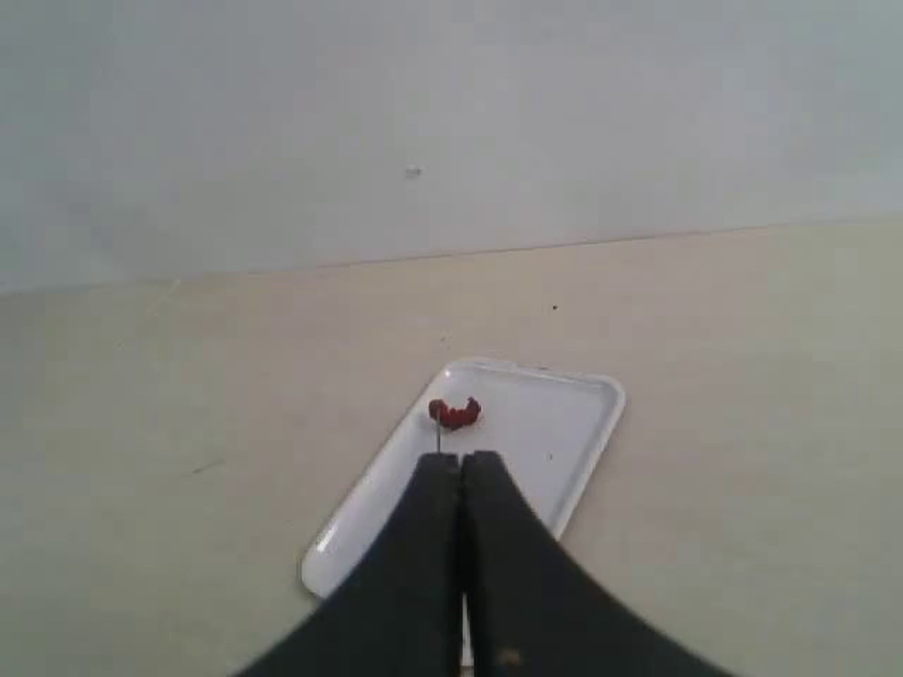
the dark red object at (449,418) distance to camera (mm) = 618
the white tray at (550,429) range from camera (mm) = 578
